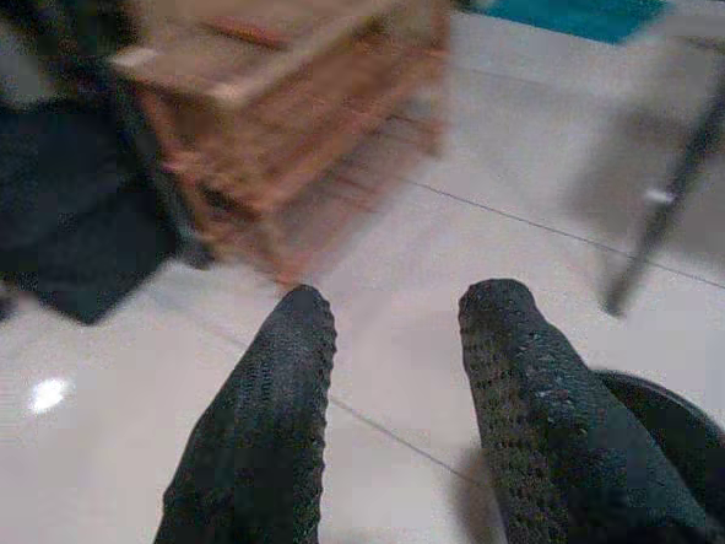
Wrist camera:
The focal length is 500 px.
Input: distance from camera to the spot at pixel <529, 361>?
Output: about 6.9 cm
Input: For this image, determine the depth of the spot at pixel <387, 66>.
Output: about 97.4 cm
Input: Report the depth value at the spot at pixel <319, 263>.
Output: about 96.7 cm
Input: For this image, determine the depth of the spot at pixel <340, 280>.
Output: about 93.7 cm
Input: How much distance lies between the spot at pixel <340, 280> and the spot at pixel <529, 361>, point to point?
Output: about 87.0 cm
Input: Find the depth of the spot at pixel <383, 204>.
Output: about 105.9 cm
